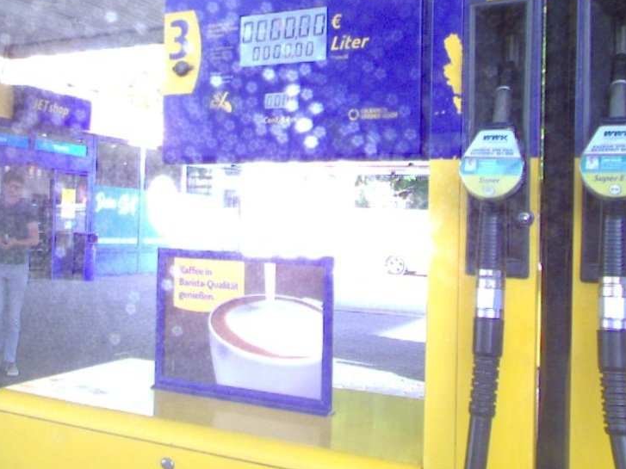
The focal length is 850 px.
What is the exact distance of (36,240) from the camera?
7578 millimetres

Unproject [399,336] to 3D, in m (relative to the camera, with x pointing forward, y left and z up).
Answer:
(11.67, -1.08, -1.29)

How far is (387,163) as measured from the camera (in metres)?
1.48

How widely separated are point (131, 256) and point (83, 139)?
288cm

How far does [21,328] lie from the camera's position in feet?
24.8

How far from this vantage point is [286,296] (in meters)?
16.7

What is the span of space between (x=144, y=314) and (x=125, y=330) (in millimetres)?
1523

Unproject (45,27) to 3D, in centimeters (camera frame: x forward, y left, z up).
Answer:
(1494, 494, 368)

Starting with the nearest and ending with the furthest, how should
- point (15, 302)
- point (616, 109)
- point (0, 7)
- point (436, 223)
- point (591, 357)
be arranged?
point (616, 109) < point (436, 223) < point (15, 302) < point (591, 357) < point (0, 7)

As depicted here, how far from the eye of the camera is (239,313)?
13.2 m

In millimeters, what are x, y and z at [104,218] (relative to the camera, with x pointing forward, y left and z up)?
(17466, 4411, 318)

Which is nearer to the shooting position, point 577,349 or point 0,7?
point 577,349

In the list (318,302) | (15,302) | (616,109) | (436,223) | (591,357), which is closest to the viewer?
(616,109)

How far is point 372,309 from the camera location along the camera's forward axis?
15538 millimetres

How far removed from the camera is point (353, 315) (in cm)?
1399

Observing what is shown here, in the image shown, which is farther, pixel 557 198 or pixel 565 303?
pixel 565 303

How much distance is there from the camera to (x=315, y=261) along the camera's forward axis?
93.3 feet

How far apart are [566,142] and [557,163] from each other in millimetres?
102

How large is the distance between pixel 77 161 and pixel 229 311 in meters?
5.32

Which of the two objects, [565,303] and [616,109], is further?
[565,303]

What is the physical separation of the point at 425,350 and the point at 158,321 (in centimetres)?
361

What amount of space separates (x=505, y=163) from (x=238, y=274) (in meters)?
20.5

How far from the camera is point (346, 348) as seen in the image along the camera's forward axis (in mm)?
10363
